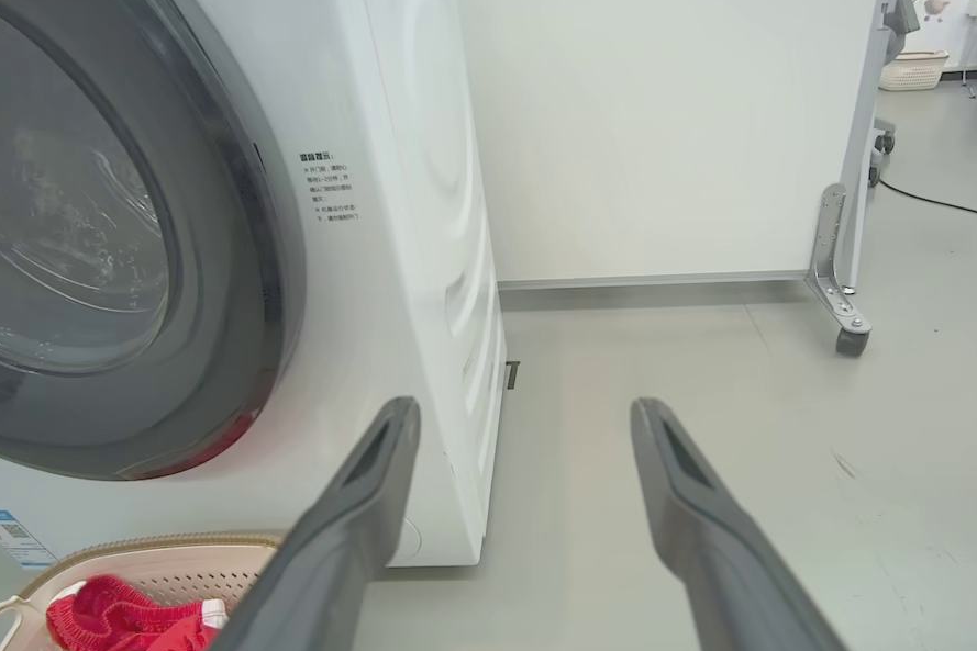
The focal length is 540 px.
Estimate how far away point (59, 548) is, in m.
0.60
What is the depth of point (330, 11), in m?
0.29
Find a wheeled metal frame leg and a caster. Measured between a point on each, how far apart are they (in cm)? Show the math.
Wheeled metal frame leg: at (823, 281), depth ≈ 92.9 cm
Caster: at (852, 341), depth ≈ 83.6 cm
Difference across the image ≈ 10.8 cm
Depth difference = 92.9 - 83.6 = 9.3 cm
Total distance = sqrt(difference across the image^2 + depth difference^2) = sqrt(10.8^2 + 9.3^2) = 14.3 cm
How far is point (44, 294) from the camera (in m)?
0.45
